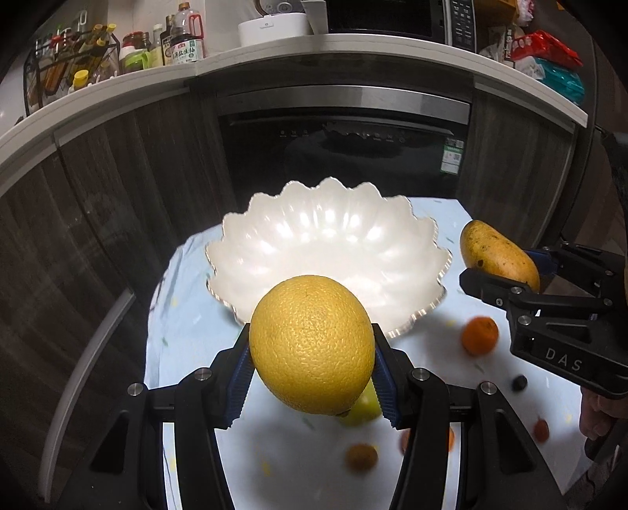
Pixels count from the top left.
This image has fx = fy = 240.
Query: distance camera the white scalloped bowl at [274, 243]
Result: about 34.3 cm
Query: Camera distance of the large yellow citrus at [311, 343]?
Result: about 7.8 cm
Query: What's the camera depth reading for the pale blue cloth at [188, 334]?
Result: about 25.3 cm
Query: farther from camera: the spot at pixel [274, 227] than the spot at pixel [229, 210]? Yes or no?
Result: no
Query: How far into the scene is the spot at pixel [368, 107], counting from the camera?
Result: about 40.7 cm
Query: Between the white scalloped bowl at [274, 243] and the large yellow citrus at [311, 343], what's the distance?
Result: about 27.7 cm
Query: Compare the depth of the spot at pixel [269, 370] and the spot at pixel [119, 350]; which is closer to the camera?
Result: the spot at pixel [269, 370]
Query: Looking at this photo, what's the depth of the spot at pixel [199, 330]?
Result: about 25.8 cm
